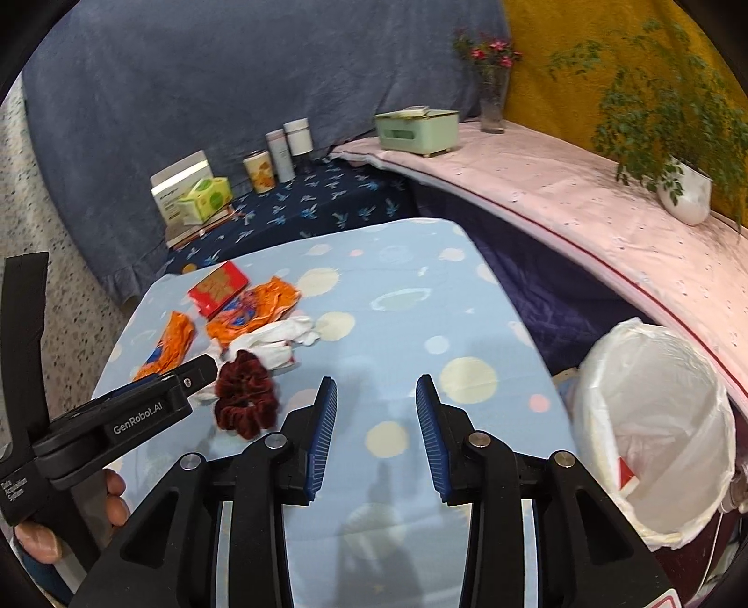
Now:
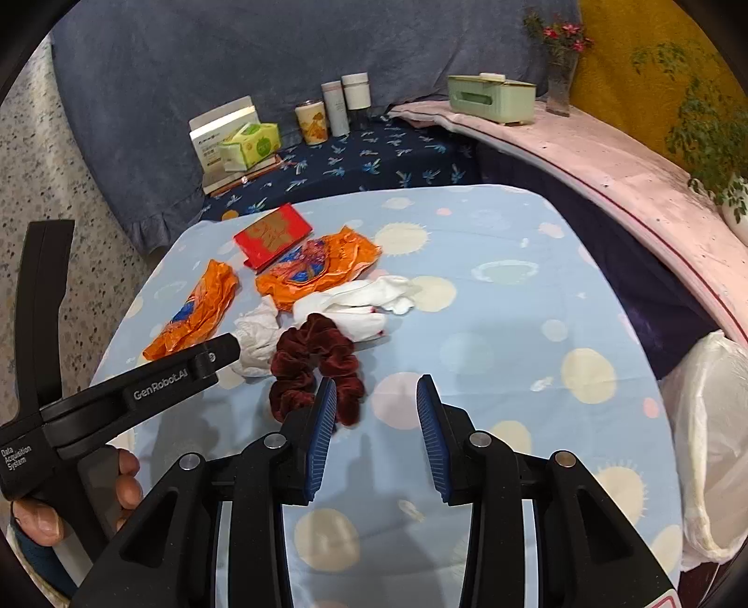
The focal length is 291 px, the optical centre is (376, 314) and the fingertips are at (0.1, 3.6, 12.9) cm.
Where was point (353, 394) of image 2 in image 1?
[268, 405]
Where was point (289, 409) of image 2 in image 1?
[226, 420]
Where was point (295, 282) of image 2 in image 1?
[235, 326]
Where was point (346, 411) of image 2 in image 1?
[264, 419]
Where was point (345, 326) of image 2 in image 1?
[263, 357]
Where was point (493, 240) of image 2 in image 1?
[394, 273]
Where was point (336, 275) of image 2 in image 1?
[262, 318]
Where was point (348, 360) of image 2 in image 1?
[263, 381]
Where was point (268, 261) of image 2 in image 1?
[215, 310]
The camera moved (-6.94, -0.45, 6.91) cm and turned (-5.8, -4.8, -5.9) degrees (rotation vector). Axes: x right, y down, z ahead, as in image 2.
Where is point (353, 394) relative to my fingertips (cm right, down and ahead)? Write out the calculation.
Match in image 1: (268, 405)
Lens distortion: too large to triangulate
Estimated depth ≈ 19.0 cm
Right of the camera = (x - centre x) * depth / focal length = (353 - 376) * 19.0 / 291 = -1.5 cm
Down from the camera = (y - centre y) * depth / focal length = (394 - 314) * 19.0 / 291 = 5.2 cm
From the fingertips = (right, down, depth) - fingertips = (-1.5, 5.2, 19.0) - (0.1, 3.6, 12.9) = (-1.6, 1.6, 6.1) cm
Between the fingers? no
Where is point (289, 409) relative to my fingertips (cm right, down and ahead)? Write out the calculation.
Match in image 1: (226, 420)
Lens distortion: too large to triangulate
Estimated depth ≈ 18.7 cm
Right of the camera ≈ -6.0 cm
Down from the camera ≈ 6.6 cm
From the fingertips = (right, down, depth) - fingertips = (-6.0, 6.6, 18.7) - (0.1, 3.6, 12.9) = (-6.1, 3.0, 5.8) cm
Between the fingers? no
